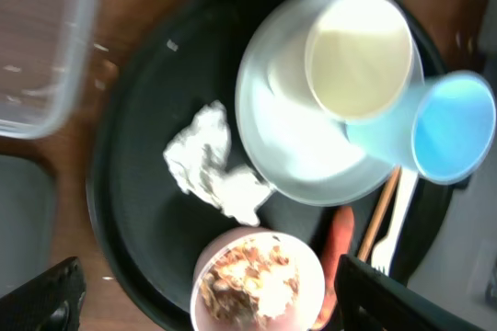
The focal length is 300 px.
Query: Using clock directions with 12 straight ahead, is the wooden chopstick located at (392,182) nearer 3 o'clock or 9 o'clock for someone in front of the camera facing it?
Result: 9 o'clock
Query: From the camera's view, which way should the gripper move to reach the carrot located at (343,222): right or left?
Result: right
Query: If a vertical line through the gripper splits the frame and I delete the piece lacking the carrot located at (343,222), is it the left or right piece that gets deleted?
Result: left
